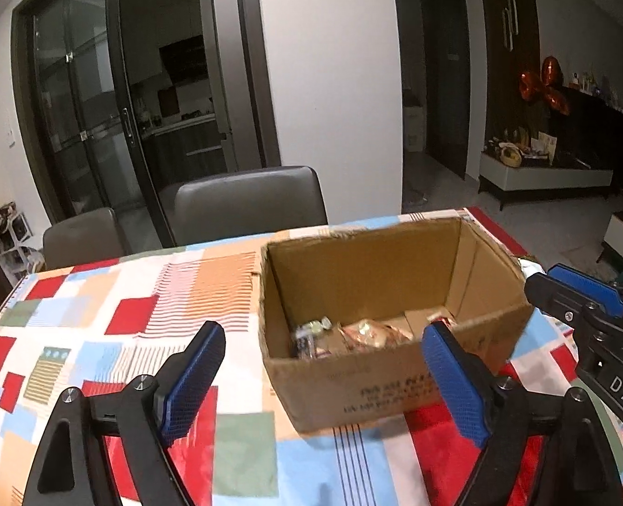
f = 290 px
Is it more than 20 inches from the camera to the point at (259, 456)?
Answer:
No
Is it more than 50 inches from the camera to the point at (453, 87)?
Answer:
Yes
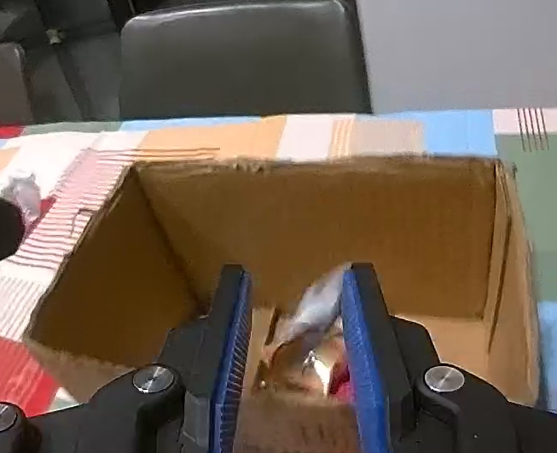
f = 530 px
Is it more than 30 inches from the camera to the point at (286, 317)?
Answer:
No
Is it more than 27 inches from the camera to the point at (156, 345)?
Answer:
No
